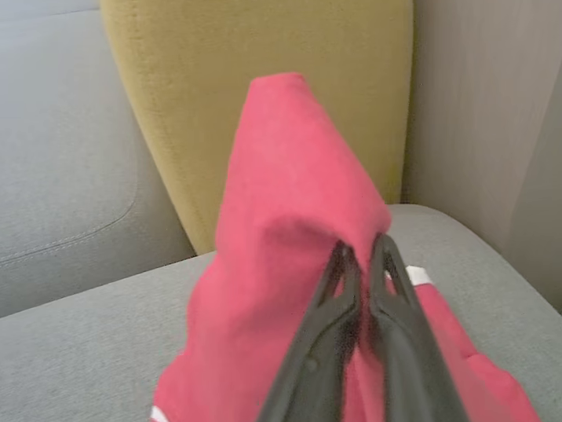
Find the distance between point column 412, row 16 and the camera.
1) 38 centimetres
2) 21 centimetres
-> 1) 38 centimetres
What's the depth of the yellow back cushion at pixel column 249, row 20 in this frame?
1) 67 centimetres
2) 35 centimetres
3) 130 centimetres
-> 2) 35 centimetres
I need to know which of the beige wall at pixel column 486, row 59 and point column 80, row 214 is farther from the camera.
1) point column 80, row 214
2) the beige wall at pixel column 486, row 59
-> 1) point column 80, row 214
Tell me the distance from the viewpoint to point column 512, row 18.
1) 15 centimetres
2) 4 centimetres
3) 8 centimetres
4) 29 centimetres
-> 4) 29 centimetres
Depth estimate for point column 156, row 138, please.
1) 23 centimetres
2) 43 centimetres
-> 2) 43 centimetres
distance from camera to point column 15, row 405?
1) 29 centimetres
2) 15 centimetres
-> 1) 29 centimetres
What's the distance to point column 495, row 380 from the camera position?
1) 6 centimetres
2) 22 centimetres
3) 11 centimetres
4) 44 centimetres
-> 2) 22 centimetres
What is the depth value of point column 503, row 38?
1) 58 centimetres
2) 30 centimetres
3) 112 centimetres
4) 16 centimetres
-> 2) 30 centimetres
